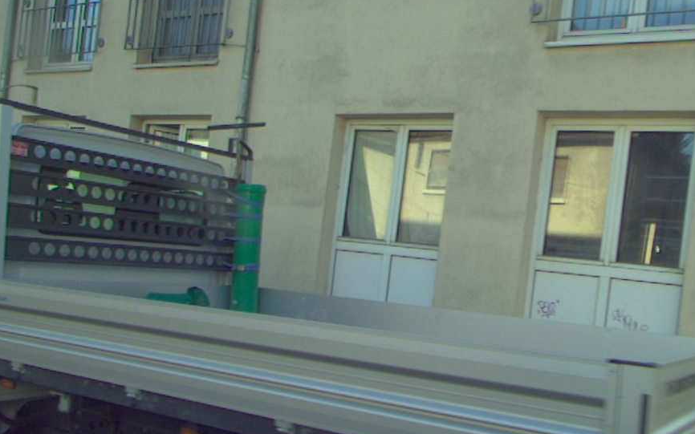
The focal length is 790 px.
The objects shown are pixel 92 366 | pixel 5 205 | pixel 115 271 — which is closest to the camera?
pixel 92 366

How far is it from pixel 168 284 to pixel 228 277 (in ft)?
2.16

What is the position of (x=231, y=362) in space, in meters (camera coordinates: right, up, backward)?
(-0.48, -0.58, -3.26)

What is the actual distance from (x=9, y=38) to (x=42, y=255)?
292 inches

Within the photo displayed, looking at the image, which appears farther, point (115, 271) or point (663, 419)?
point (115, 271)

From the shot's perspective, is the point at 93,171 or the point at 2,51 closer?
the point at 93,171

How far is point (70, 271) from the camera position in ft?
16.1

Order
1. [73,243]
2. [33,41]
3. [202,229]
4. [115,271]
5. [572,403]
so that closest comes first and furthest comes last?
[572,403]
[73,243]
[115,271]
[202,229]
[33,41]

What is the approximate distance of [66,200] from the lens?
4752 millimetres

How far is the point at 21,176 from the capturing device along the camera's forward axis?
4.52 m

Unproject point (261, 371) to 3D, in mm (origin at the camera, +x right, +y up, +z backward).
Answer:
(-346, -606, -3171)

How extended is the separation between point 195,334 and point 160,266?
2.05 metres

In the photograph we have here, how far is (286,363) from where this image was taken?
3.13m

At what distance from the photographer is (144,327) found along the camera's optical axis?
11.9 ft

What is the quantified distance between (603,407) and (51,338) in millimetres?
2791

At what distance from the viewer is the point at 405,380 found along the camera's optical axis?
280 centimetres

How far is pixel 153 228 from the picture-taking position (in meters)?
5.38

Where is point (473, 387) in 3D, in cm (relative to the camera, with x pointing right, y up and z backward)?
(43, -57, -267)

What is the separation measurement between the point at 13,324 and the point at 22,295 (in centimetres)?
22

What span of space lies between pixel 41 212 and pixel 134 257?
2.61ft

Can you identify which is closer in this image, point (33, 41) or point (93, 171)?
point (93, 171)

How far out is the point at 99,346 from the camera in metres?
3.73

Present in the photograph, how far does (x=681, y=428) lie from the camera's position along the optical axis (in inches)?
105
